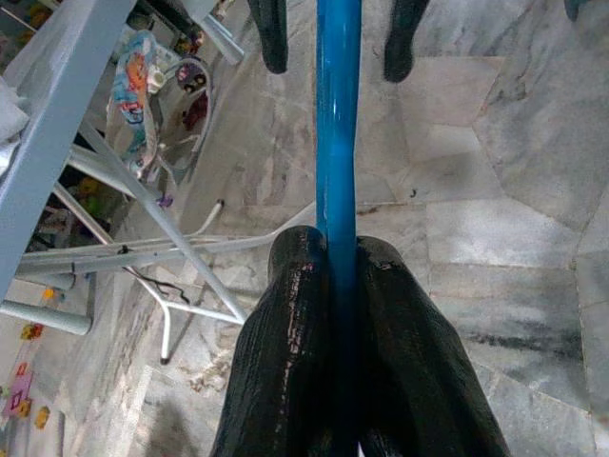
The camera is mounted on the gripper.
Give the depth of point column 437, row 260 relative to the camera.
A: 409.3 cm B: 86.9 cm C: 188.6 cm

B

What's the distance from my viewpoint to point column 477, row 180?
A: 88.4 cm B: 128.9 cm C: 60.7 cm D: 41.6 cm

A

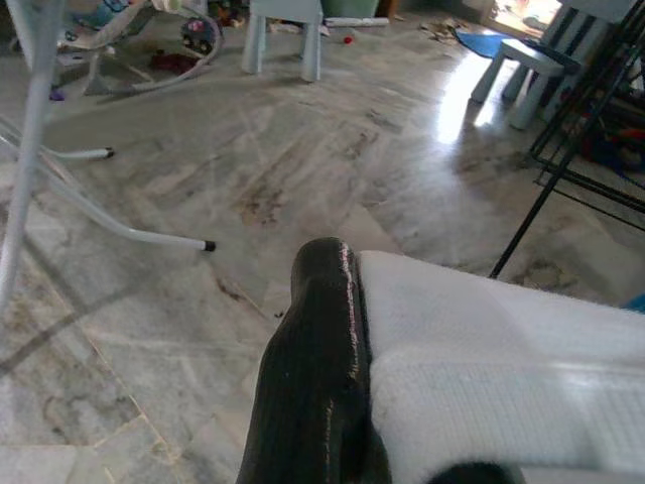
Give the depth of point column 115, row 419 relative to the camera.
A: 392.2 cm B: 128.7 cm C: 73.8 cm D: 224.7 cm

C

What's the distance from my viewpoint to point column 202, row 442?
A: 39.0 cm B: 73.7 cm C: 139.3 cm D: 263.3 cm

B

